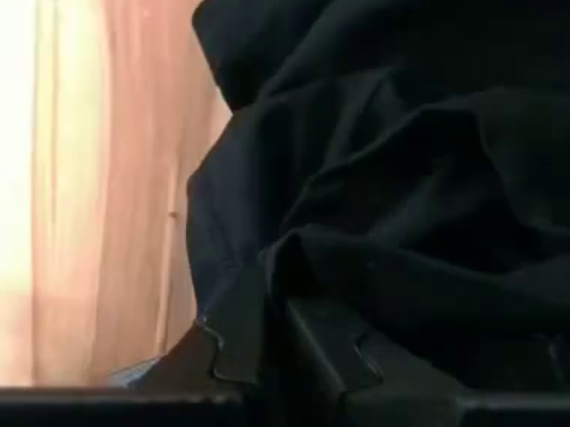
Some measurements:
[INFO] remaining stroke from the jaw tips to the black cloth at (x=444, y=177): 1.7 cm
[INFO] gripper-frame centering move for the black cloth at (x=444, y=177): right: 4.4 cm; up: 2.3 cm
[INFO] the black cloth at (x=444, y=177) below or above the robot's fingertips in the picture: above
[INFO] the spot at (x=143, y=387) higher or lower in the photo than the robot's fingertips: lower
